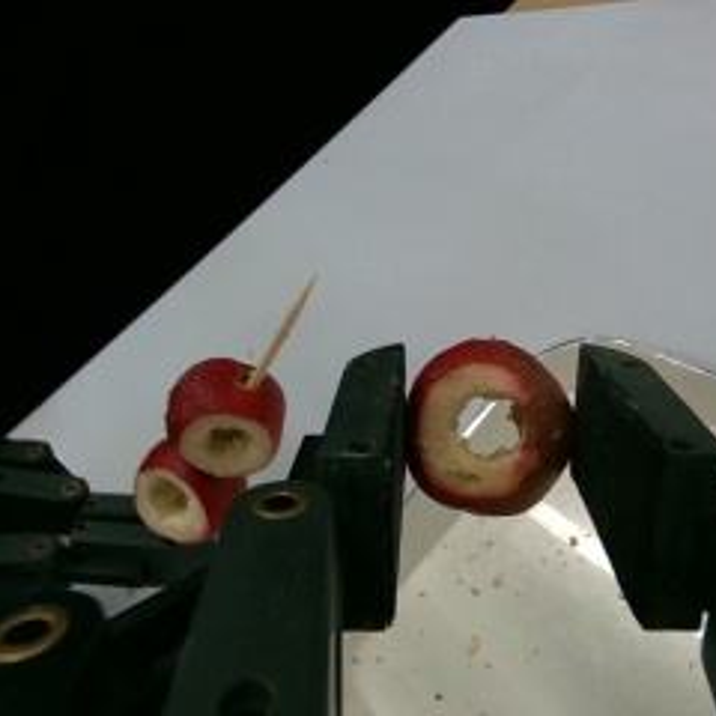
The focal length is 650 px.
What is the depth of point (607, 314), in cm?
25.0
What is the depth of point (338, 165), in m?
0.471
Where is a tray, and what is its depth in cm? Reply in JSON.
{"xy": [517, 636], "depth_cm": 18.3}
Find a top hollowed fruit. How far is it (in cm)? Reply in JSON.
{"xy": [228, 416], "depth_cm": 15.7}
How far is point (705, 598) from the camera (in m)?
0.075
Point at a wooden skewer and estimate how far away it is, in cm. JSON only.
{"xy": [258, 377], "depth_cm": 16.3}
